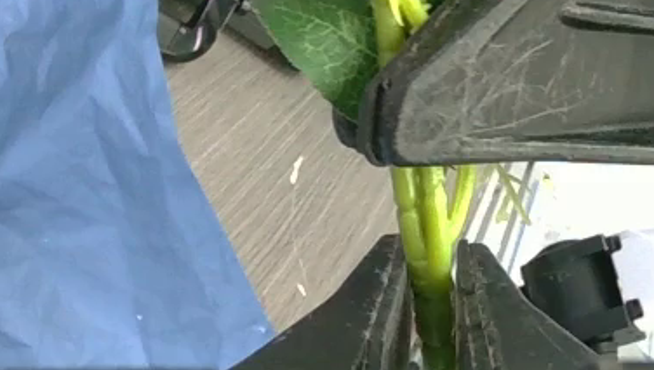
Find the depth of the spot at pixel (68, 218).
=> 391 millimeters
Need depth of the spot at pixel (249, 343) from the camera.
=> 442 millimeters
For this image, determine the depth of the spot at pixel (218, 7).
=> 491 millimeters
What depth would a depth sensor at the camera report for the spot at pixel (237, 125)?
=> 516 millimeters
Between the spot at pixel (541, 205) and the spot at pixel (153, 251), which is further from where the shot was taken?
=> the spot at pixel (541, 205)
